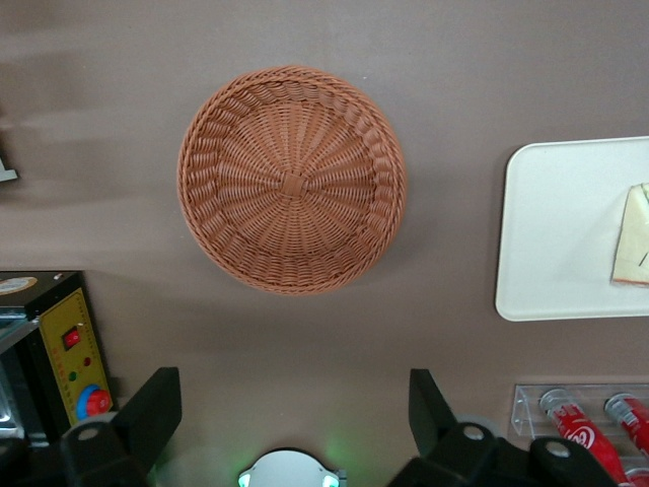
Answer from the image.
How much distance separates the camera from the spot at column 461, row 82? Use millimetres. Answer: It's 498 millimetres away.
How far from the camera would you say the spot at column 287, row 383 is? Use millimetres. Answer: Close to 671 millimetres.
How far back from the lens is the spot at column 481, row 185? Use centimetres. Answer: I'd estimate 54.1 centimetres.
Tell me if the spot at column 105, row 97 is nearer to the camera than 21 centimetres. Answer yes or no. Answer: no
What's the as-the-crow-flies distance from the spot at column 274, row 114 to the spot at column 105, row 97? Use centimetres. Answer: Around 23.0 centimetres, point to point.
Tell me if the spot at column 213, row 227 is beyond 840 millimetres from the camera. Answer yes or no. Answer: no
